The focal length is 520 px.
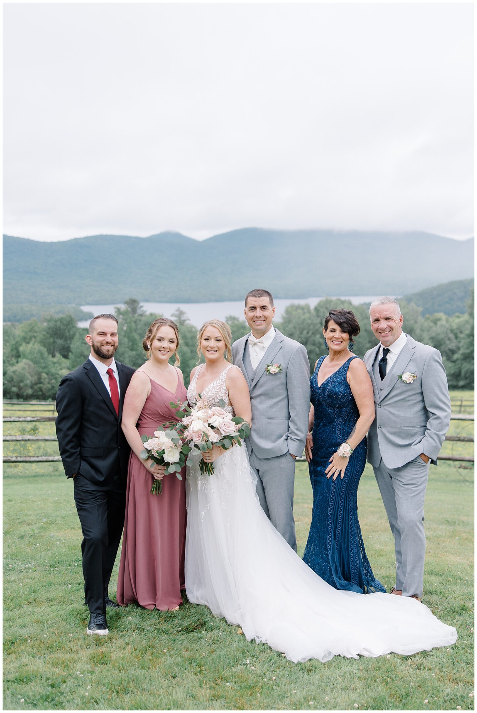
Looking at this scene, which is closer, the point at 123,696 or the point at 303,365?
the point at 123,696

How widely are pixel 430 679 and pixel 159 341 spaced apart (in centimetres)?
339

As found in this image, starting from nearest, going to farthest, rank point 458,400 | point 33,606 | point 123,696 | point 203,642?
point 123,696
point 203,642
point 33,606
point 458,400

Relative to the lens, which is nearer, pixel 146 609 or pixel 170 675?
pixel 170 675

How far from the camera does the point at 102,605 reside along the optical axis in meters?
4.41

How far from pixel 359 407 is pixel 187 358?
23963mm

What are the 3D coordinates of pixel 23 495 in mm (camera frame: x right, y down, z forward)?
(-3973, 2567, 9508)

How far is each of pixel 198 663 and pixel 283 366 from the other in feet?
8.31

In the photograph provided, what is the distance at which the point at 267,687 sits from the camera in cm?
351

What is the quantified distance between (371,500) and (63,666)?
7404 millimetres

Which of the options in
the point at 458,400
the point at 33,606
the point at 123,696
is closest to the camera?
the point at 123,696

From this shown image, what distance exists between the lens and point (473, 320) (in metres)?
36.4

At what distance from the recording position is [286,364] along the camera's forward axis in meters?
4.90

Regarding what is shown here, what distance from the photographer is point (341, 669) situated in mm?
3682

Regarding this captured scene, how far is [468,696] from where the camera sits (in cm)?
343

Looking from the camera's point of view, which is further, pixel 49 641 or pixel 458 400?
pixel 458 400

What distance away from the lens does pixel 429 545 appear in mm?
7234

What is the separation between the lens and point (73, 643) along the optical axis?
13.6 feet

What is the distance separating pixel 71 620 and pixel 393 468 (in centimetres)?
322

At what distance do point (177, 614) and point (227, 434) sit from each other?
170 cm

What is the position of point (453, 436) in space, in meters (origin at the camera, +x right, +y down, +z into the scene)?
(4.99, 1.87, 11.97)

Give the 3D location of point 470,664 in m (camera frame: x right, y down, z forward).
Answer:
(1.71, 2.27, 3.80)

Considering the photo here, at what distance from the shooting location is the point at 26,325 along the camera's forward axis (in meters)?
34.1
